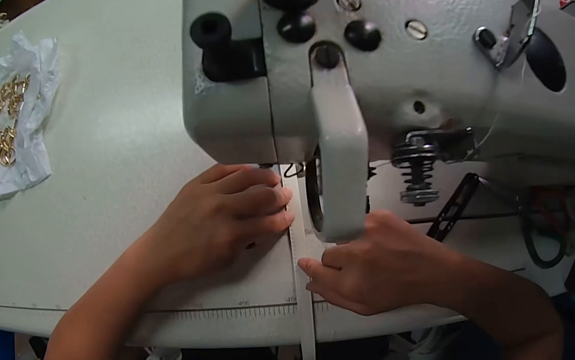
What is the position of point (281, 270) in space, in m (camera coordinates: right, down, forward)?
(-0.006, 0.089, 0.303)

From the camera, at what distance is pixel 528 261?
0.300 metres

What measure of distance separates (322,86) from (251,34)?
0.027 metres

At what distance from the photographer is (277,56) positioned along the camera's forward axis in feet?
0.290

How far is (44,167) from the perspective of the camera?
303mm

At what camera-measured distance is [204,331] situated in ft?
0.985

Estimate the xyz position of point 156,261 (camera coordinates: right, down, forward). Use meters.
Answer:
(-0.109, 0.066, 0.239)

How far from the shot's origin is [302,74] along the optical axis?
0.290ft

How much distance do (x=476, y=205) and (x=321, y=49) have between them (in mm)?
294

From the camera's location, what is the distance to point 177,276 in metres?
0.240

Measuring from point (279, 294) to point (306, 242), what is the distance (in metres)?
0.060

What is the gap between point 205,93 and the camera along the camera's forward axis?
0.090 meters

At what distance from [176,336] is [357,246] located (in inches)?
8.91

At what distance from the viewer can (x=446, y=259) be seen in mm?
232

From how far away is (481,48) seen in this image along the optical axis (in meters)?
0.087

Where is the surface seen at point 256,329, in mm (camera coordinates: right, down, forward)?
(-31, 155, 298)
